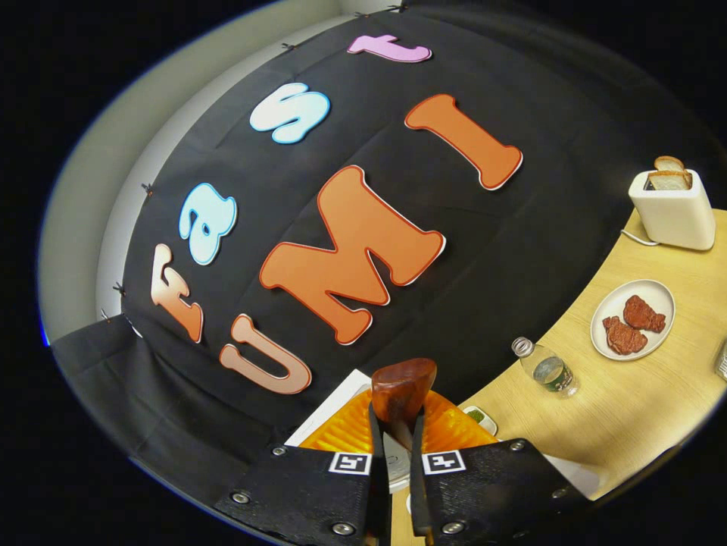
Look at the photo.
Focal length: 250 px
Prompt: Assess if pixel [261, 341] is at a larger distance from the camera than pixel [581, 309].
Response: Yes.

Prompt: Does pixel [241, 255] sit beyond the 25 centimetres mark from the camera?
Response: Yes.

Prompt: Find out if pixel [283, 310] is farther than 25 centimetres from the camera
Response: Yes.

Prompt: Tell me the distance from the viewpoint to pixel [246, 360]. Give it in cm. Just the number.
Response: 66.3

